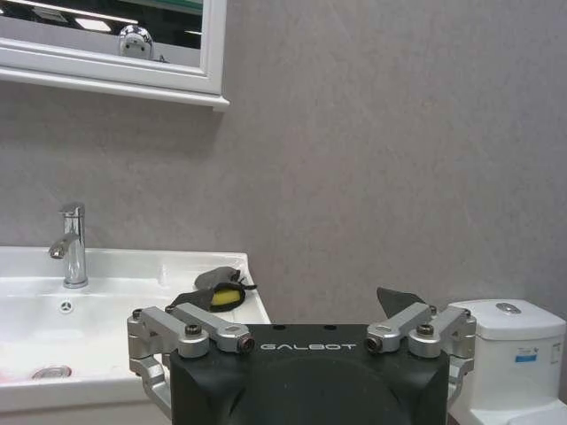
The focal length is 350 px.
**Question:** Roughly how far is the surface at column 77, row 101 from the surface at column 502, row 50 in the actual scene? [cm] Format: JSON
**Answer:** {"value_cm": 114.5}

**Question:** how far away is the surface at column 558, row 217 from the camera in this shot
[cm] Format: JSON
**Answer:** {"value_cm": 116.3}

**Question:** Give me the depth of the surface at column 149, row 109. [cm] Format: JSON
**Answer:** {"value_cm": 80.4}

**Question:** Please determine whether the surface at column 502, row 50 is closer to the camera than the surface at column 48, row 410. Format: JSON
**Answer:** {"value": false}

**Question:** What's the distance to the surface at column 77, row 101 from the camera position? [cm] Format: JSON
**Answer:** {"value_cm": 76.7}

